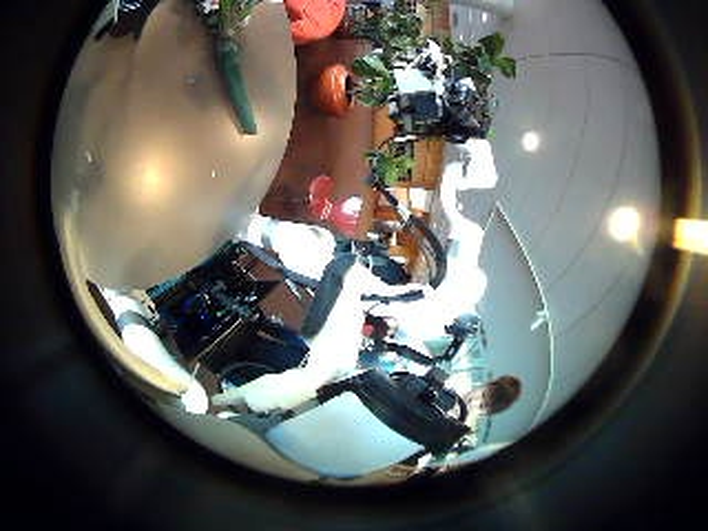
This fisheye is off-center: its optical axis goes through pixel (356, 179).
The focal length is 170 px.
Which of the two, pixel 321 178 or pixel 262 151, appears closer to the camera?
pixel 262 151

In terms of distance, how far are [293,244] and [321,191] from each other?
1331 mm

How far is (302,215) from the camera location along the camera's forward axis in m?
2.078

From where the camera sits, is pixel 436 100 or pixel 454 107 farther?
pixel 454 107

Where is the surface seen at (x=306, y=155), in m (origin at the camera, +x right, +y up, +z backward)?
(-0.643, 0.302, -2.082)

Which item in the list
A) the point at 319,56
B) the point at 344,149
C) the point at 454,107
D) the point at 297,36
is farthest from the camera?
the point at 344,149

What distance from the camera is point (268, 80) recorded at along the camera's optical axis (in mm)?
440

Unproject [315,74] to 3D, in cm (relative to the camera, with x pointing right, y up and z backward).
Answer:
(-56.8, 144.8, -202.2)

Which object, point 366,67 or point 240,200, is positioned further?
point 366,67

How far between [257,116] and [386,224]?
755.6 centimetres

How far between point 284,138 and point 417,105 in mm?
491

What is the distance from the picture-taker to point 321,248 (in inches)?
15.38

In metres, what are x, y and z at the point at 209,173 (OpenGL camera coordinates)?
(-0.333, 0.013, -0.298)

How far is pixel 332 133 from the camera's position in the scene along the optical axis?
2.796 meters

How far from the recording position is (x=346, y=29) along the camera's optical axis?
220.3 cm

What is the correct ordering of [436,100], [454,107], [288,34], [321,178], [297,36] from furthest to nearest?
[321,178]
[297,36]
[288,34]
[454,107]
[436,100]

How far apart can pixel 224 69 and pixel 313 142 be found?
1.964 metres

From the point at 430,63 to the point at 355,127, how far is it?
3.862 m

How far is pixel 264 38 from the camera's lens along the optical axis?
14.59 inches

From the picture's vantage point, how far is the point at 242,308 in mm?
237

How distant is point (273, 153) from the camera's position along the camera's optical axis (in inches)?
20.10

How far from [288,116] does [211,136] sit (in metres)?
0.313

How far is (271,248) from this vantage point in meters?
0.412
